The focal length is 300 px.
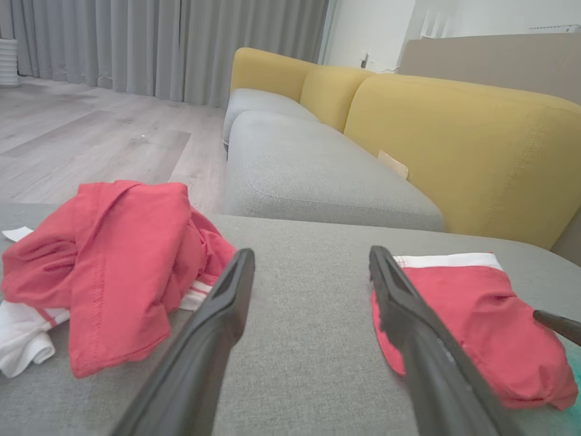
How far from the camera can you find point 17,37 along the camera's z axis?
290.0cm

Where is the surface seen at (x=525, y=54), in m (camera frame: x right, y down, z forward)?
(0.824, -0.576, 0.975)

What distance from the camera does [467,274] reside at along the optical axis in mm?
286

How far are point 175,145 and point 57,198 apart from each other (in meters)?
0.938

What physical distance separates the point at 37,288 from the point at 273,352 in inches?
6.81

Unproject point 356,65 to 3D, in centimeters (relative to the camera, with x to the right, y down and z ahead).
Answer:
(53.6, -123.0, 238.4)

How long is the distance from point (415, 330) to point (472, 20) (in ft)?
6.747

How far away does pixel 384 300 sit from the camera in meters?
0.081

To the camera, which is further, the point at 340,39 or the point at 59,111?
the point at 340,39

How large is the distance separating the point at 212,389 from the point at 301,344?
0.191 meters

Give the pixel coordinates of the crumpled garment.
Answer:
(103, 254)

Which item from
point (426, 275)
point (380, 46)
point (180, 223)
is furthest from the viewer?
point (380, 46)

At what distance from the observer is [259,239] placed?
38.9 centimetres

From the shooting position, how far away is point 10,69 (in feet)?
8.142

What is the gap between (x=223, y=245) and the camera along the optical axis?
29.8 centimetres

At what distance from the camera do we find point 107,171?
4.622 ft

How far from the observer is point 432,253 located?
0.435 m

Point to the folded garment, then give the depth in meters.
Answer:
(497, 327), 0.250 meters

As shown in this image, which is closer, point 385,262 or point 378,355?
point 385,262
